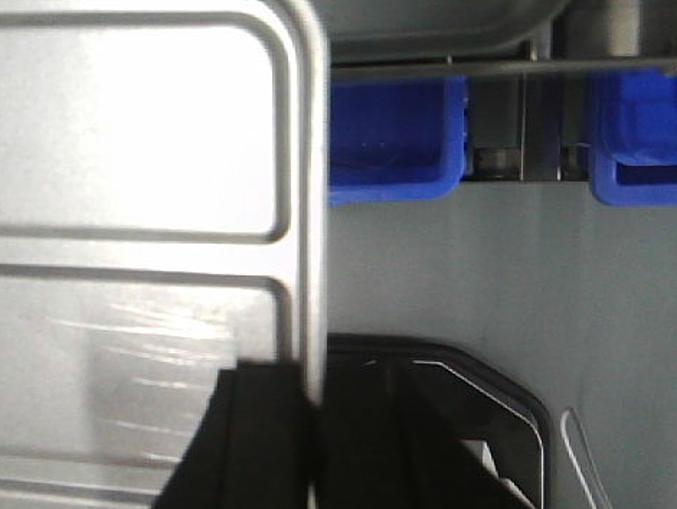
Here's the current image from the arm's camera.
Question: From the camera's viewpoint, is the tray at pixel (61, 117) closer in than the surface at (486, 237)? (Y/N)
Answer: Y

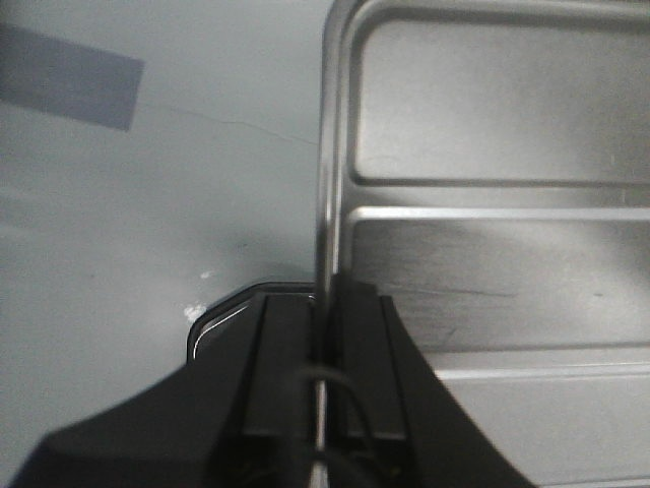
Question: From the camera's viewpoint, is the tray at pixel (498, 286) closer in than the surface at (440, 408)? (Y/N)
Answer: N

